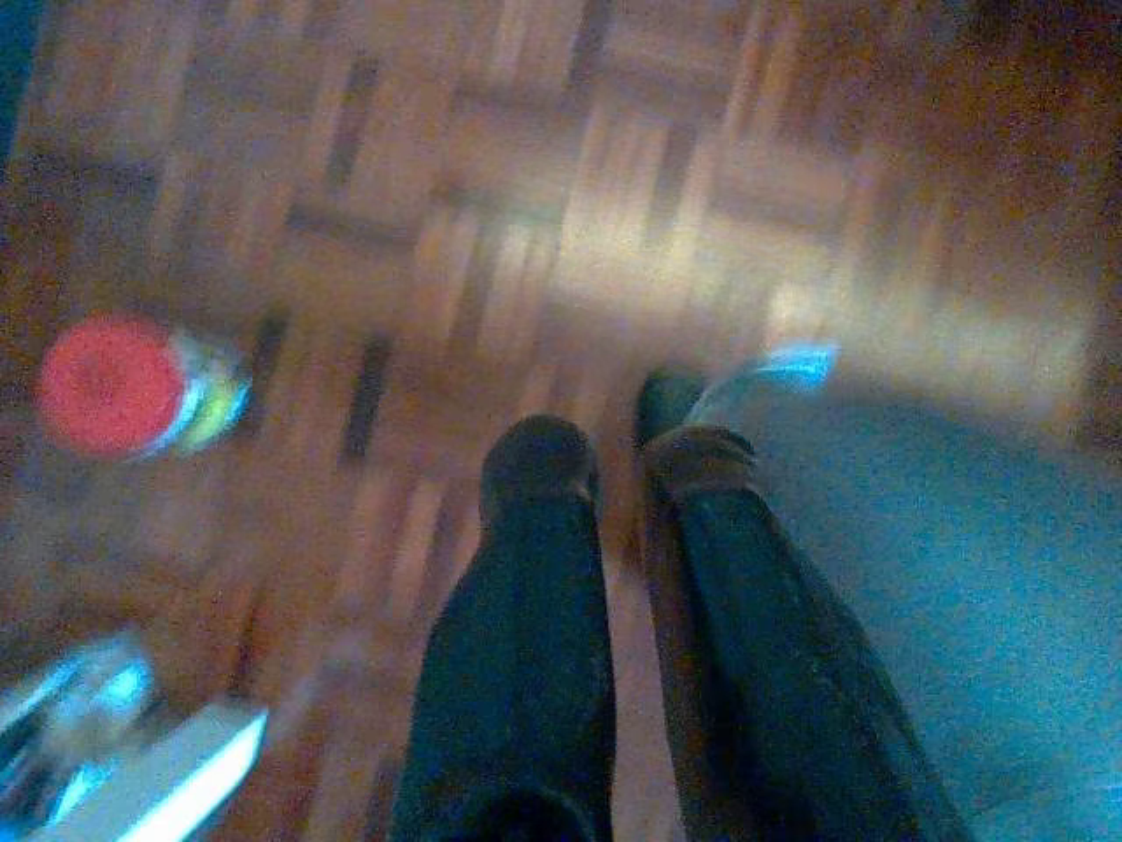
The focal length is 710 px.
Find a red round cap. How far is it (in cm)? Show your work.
Pixel: (111, 378)
Opposite edges: (39, 385), (184, 385)
Size in pixels = 184 − 39 = 145 px
Physical size ≈ 10.0 cm
Depth = focal length × physical size / size in pixels = 710 × 10.0 / 145 = 49.0 cm
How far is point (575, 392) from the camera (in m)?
0.64
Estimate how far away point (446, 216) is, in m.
0.64
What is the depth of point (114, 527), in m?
0.64
